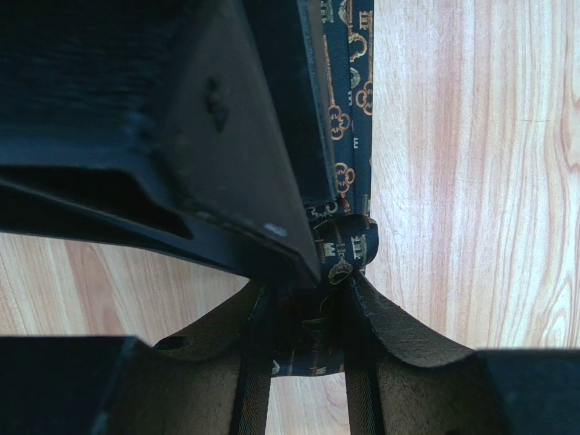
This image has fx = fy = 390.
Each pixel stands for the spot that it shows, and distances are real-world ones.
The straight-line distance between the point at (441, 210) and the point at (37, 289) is 16.3cm.
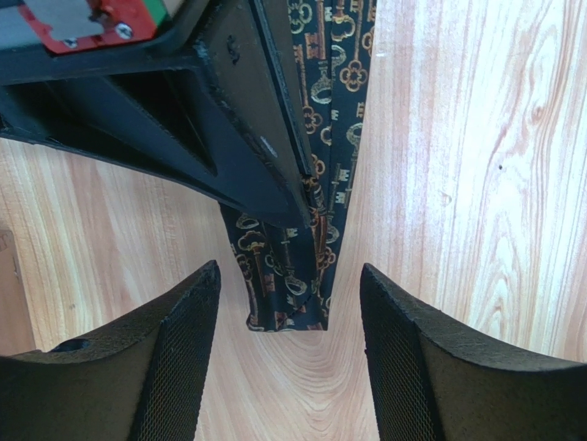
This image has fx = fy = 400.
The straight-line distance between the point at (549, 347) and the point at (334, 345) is 10.4cm.
